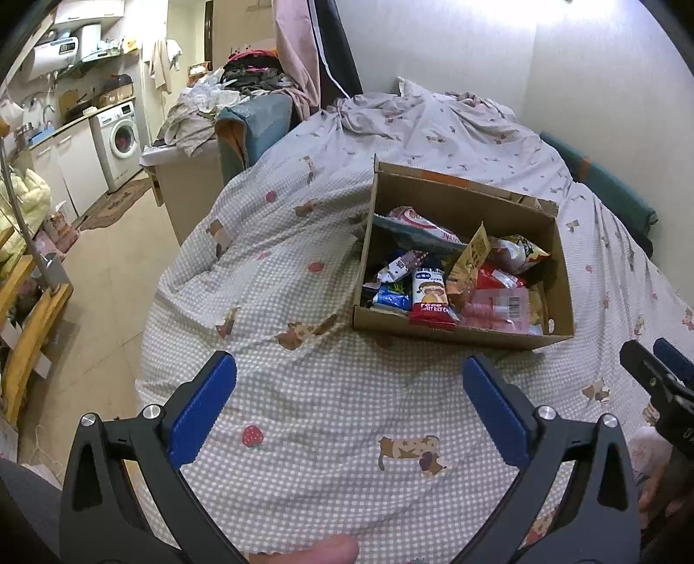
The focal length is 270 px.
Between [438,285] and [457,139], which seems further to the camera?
[457,139]

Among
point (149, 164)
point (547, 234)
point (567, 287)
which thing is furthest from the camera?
point (149, 164)

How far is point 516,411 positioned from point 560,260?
0.33 meters

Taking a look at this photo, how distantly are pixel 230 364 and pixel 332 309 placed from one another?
243 mm

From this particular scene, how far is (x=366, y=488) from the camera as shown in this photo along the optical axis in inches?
7.44

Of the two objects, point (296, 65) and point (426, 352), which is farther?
point (296, 65)

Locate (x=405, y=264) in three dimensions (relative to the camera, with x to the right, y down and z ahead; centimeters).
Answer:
(6.4, -1.5, 29.5)

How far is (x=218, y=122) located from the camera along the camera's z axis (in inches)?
14.94

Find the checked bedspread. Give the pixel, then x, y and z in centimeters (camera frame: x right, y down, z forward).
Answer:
[304,269], at (-6.4, -1.3, 38.6)

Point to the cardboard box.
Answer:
[455,332]

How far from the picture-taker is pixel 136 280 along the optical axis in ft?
3.32

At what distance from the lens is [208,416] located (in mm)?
78

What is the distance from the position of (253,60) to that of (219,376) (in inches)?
43.52

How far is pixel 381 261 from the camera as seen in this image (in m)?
0.34

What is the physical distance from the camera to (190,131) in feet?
1.94

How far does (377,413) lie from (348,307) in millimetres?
141

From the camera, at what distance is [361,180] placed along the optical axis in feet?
1.79

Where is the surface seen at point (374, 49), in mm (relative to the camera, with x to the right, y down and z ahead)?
(151, -1327, 1121)

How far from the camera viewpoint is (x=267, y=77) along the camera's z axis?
0.71 m
